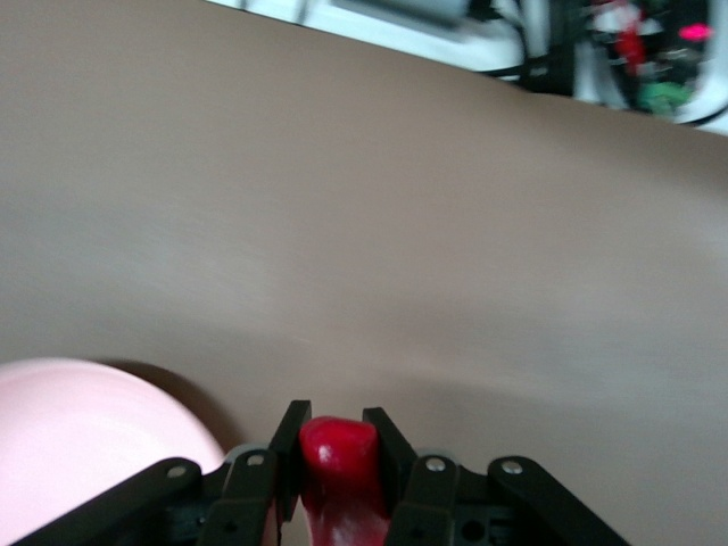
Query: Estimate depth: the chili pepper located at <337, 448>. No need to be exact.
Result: 5 inches
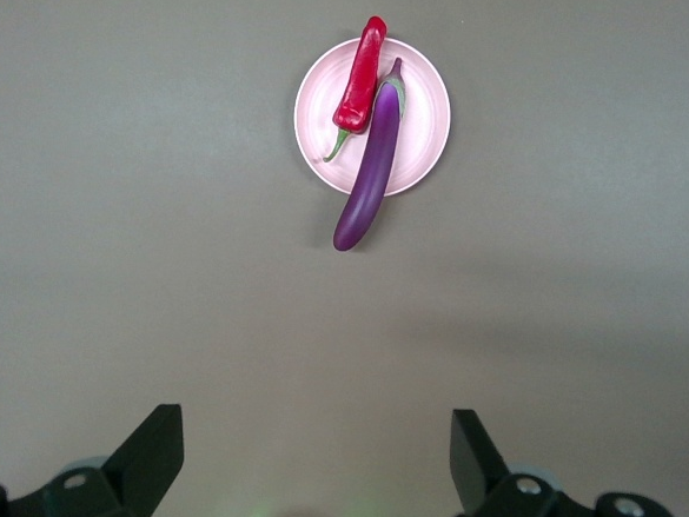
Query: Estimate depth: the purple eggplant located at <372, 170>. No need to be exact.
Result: 22 inches
